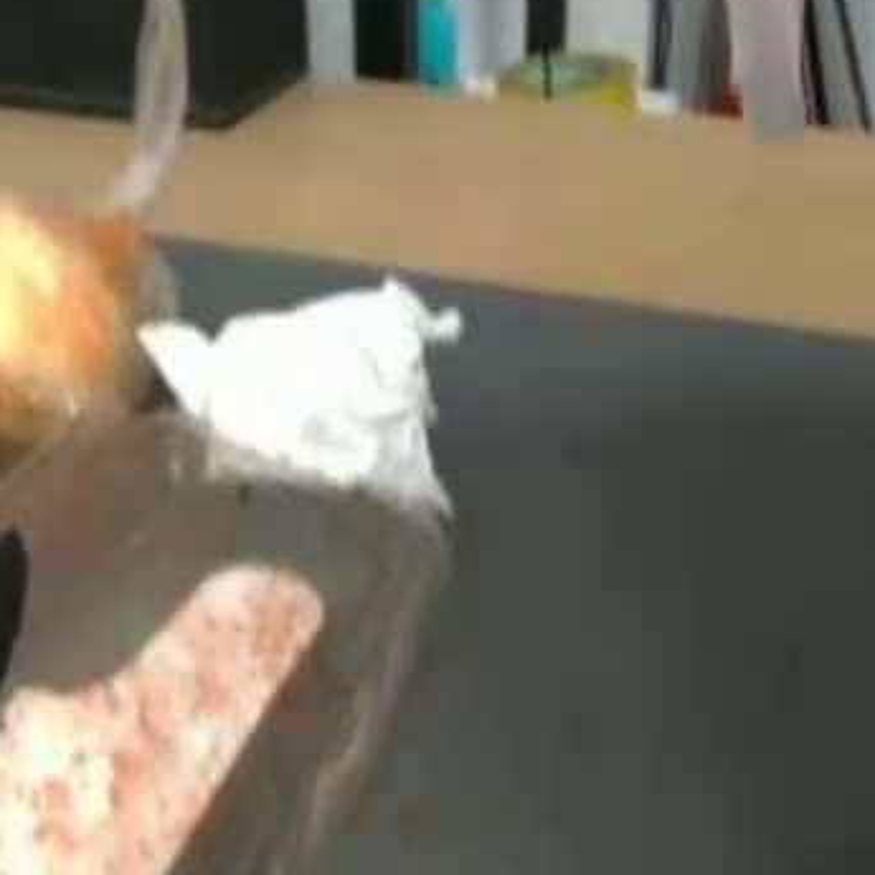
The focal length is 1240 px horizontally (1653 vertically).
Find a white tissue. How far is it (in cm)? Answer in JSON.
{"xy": [315, 389], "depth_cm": 40.8}
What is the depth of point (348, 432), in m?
0.40
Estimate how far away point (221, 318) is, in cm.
51.6
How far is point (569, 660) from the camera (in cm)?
34.2
